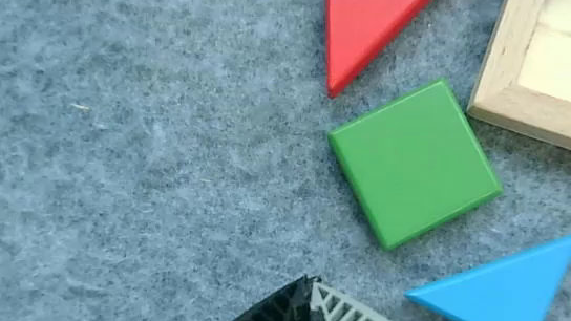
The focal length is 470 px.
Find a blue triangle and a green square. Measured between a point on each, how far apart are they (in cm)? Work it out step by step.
Blue triangle: at (502, 298), depth ≈ 12.3 cm
Green square: at (414, 162), depth ≈ 12.5 cm
Offset across the image ≈ 4.2 cm
Depth offset = 12.5 − 12.3 = 0.2 cm
Total distance = √(offset across the image² + depth offset²) = √(4.2² + 0.2²) = 4.2 cm
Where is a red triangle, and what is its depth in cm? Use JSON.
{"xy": [372, 4], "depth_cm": 12.8}
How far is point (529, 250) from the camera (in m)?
0.125
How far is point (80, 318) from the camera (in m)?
0.138
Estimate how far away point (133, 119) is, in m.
0.140
